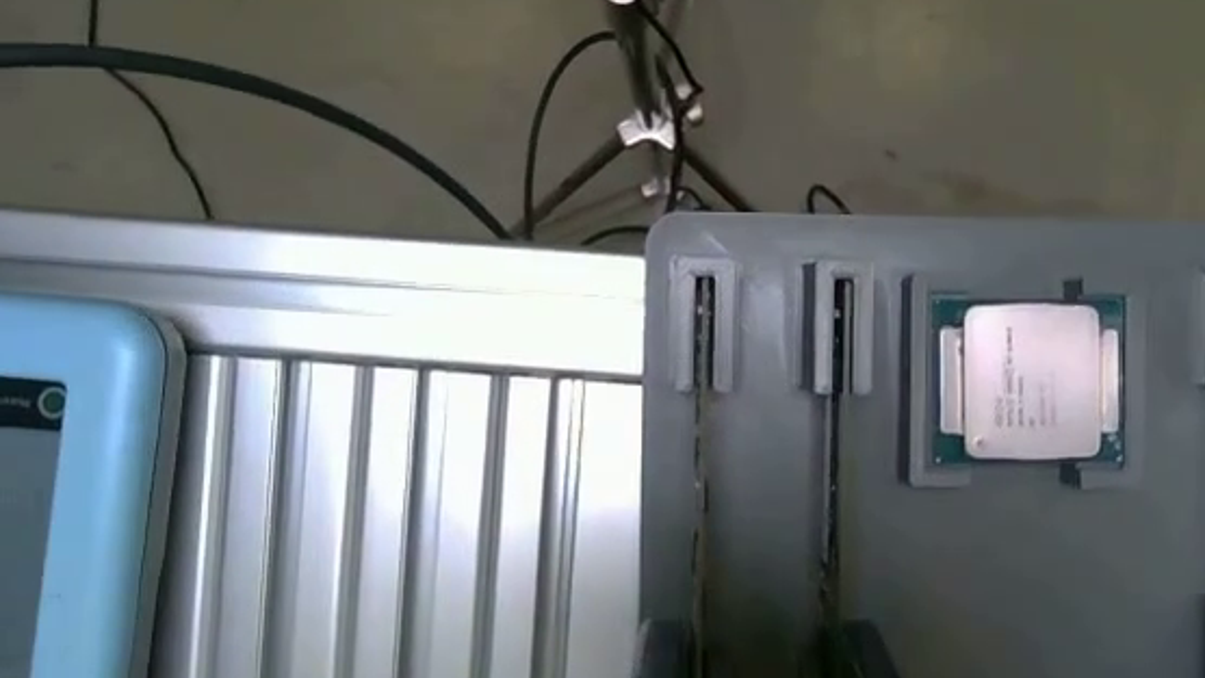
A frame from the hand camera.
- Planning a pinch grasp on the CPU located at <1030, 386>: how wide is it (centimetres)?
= 5.0
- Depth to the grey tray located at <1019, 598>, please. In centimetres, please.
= 24.2
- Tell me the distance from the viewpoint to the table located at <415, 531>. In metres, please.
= 0.252
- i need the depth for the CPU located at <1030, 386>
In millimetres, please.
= 230
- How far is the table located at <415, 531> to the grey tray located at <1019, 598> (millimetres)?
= 177
